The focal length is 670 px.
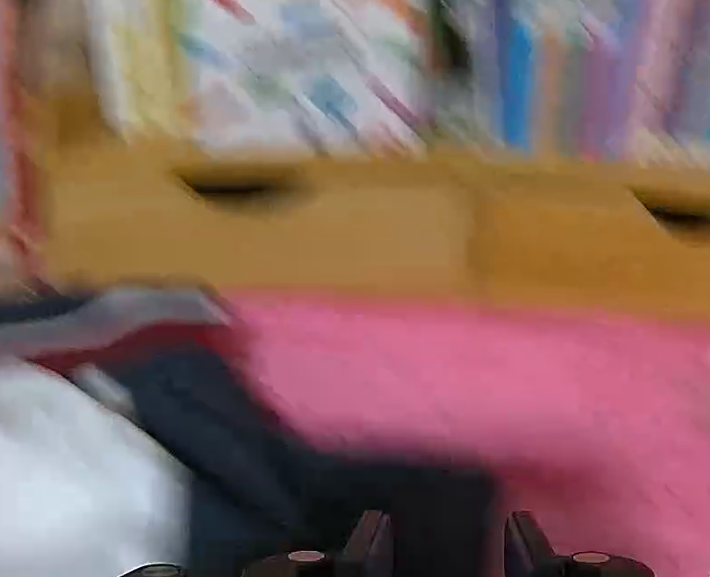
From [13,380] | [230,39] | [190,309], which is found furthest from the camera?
[230,39]

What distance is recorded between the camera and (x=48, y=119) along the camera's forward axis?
34.5 centimetres

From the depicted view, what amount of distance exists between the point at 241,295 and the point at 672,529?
0.770ft

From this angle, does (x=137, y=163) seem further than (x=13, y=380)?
Yes

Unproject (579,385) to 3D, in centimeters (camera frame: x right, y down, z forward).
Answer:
(9.4, 4.0, 27.0)

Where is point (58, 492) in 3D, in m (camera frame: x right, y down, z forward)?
(-0.083, 0.053, 0.167)

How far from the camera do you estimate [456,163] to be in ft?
1.033

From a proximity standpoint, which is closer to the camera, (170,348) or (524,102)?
(170,348)

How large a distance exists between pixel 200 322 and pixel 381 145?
12.7 cm

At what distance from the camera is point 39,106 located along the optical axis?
13.37 inches

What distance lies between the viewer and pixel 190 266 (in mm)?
344

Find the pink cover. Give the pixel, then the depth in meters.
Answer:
(661, 431), 0.237 meters

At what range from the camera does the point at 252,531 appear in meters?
0.167

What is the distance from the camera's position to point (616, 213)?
0.306m

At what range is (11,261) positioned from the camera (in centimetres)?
36.7

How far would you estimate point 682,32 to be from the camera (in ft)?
1.001

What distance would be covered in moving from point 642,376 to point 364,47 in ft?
0.644

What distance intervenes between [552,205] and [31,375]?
0.778 feet
